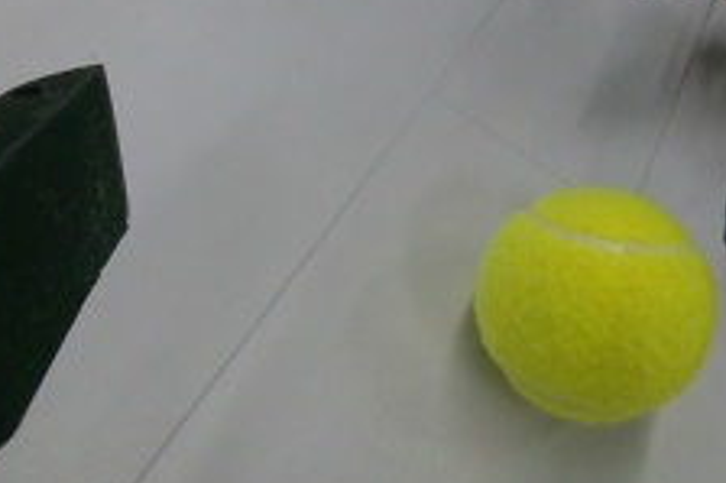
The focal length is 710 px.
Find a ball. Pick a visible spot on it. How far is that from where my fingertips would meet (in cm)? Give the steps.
Where the fingertips would meet: at (412, 131), depth ≈ 10.8 cm
Ball: at (594, 303), depth ≈ 17.7 cm
Ahead = object depth − fingertip depth = 17.7 − 10.8 = 6.9 cm
Right of the fingertips ≈ 4.9 cm
Down from the fingertips ≈ 4.0 cm
Distance = √(ahead² + right² + down²) = √(6.9² + 4.9² + 4.0²) = 9.4 cm
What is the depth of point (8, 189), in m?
0.070
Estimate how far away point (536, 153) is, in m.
0.283
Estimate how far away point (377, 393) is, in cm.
20.7
